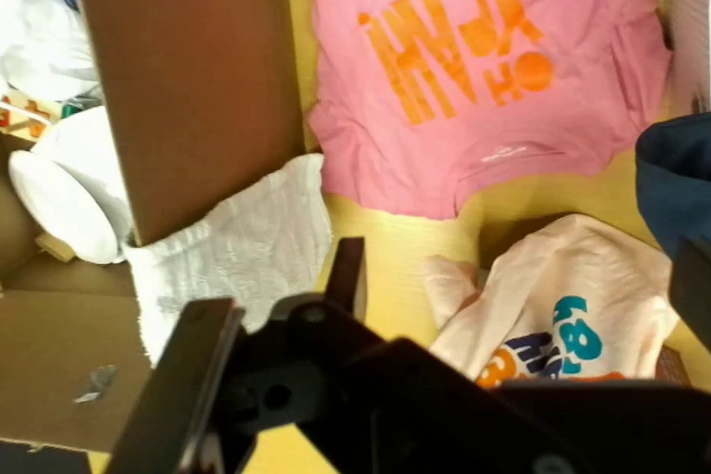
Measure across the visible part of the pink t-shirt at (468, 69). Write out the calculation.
Physical span ~ 31.3 cm
Edges: (318, 69), (666, 69)
Span in pixels = 666 - 318 = 348 px
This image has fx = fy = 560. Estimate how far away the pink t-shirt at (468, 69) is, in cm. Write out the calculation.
Distance = focal length * physical span / span in pixels = 560 * 31.3 / 348 = 50.4 cm
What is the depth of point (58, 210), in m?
0.605
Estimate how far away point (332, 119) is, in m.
0.561
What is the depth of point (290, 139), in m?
0.546
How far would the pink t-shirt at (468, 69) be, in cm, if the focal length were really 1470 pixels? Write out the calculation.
Distance = focal length * physical span / span in pixels = 1470 * 31.3 / 348 = 132.2 cm
